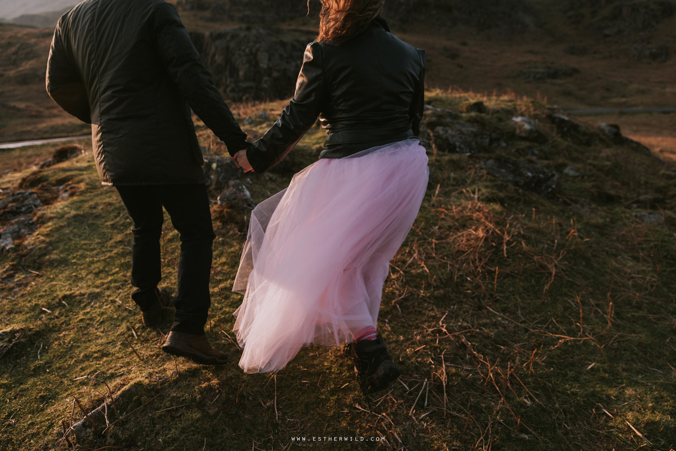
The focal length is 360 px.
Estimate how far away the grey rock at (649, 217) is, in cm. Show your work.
Endpoints: (633, 217), (663, 218)
Real size ≈ 34.6 cm
Apparent size = sqrt((663 - 633)^2 + (218 - 217)^2) = 30 px
Distance from the camera = focal length * real size / apparent size = 360 * 34.6 / 30 = 415.2 cm
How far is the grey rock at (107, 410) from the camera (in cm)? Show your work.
Endpoints: (71, 432), (146, 385)
Real size ≈ 45.3 cm
Apparent size = sqrt((146 - 71)^2 + (432 - 385)^2) = 89 px
Distance from the camera = focal length * real size / apparent size = 360 * 45.3 / 89 = 183.2 cm
